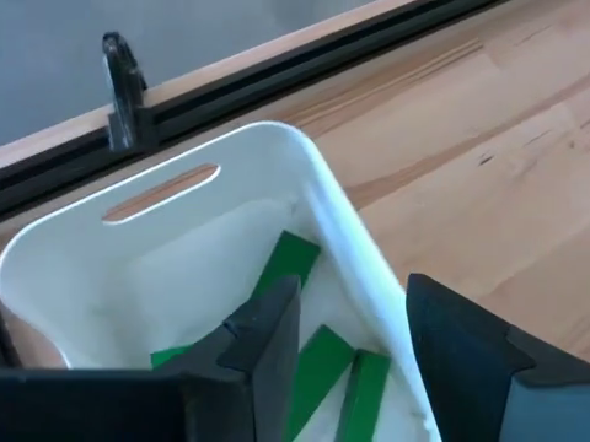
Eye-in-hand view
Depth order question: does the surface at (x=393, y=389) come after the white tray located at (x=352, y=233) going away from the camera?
yes

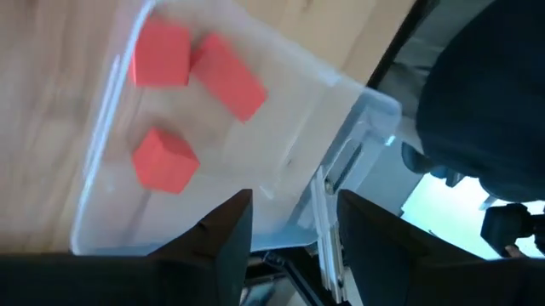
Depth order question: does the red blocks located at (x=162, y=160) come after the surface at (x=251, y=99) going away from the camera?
no

